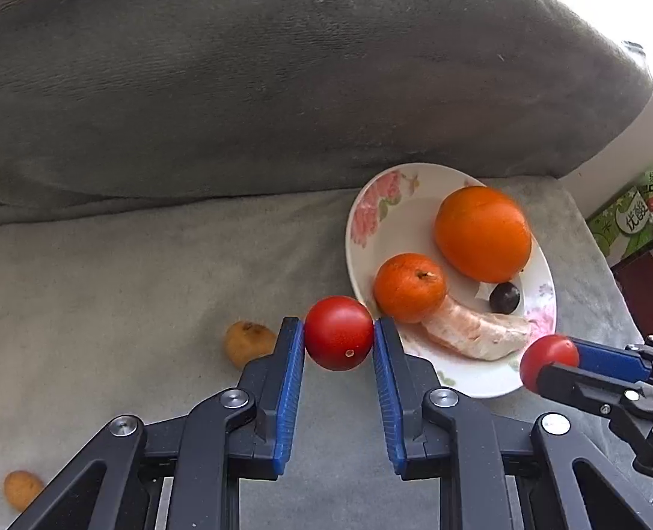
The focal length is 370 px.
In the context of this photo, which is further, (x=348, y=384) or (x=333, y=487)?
(x=348, y=384)

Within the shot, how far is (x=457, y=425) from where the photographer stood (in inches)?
2.82

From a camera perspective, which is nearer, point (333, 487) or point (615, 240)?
point (333, 487)

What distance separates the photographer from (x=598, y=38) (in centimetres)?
18.7

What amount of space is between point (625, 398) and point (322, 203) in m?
0.225

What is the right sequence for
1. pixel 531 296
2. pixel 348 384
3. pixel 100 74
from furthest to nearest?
1. pixel 531 296
2. pixel 348 384
3. pixel 100 74

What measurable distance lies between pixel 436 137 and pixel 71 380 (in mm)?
292

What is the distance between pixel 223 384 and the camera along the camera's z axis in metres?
0.191

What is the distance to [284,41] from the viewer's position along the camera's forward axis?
5.31 inches

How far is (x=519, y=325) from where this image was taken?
0.229 meters

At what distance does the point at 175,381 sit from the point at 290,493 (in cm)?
8.7

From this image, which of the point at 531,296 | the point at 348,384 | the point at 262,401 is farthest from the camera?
the point at 531,296

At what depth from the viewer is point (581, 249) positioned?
0.344m

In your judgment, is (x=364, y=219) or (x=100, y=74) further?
(x=364, y=219)

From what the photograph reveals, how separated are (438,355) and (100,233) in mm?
226

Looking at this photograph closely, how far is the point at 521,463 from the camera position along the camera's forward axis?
66mm

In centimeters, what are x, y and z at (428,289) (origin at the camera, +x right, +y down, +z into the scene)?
(5.5, 1.4, 19.5)

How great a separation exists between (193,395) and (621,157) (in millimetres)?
707

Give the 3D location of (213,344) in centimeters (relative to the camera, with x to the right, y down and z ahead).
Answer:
(-6.3, 4.5, 19.8)

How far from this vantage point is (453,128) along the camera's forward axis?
0.830 ft

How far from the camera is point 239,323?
190 millimetres

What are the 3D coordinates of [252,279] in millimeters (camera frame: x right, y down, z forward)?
(-45, 9, 223)

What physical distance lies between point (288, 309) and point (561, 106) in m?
0.280
